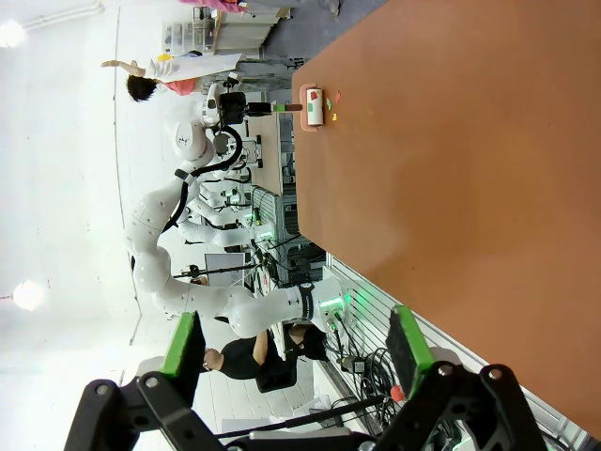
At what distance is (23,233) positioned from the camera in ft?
9.38

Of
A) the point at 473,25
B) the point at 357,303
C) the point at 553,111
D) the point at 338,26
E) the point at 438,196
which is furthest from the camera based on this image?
the point at 338,26

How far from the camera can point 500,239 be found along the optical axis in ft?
1.34

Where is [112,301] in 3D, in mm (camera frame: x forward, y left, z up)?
(3251, 2050, -748)

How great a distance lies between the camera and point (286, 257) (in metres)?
2.33

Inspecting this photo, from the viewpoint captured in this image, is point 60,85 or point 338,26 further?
point 60,85

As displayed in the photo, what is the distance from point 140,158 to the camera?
10.257ft

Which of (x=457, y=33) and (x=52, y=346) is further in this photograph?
(x=52, y=346)

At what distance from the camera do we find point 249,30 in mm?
3141

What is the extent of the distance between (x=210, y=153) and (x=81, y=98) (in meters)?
2.94

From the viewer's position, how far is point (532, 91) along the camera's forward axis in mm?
315

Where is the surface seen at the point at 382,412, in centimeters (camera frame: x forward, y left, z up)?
(86.3, -23.4, -51.8)

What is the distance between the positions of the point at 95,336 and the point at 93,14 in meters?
3.54

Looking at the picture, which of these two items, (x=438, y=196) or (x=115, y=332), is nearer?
(x=438, y=196)

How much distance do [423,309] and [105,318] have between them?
3.68 metres

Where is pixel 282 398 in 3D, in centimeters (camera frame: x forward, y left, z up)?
(251.4, 15.3, -134.1)

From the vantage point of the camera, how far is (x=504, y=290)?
40.6 cm

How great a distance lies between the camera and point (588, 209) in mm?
268

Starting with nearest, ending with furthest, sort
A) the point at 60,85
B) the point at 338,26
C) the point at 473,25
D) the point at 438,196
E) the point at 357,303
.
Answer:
the point at 473,25 < the point at 438,196 < the point at 357,303 < the point at 338,26 < the point at 60,85

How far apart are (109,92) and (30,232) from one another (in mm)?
1743

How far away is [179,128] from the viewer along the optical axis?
898mm

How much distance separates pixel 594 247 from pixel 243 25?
361.4 centimetres

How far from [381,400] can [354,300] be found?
0.32m
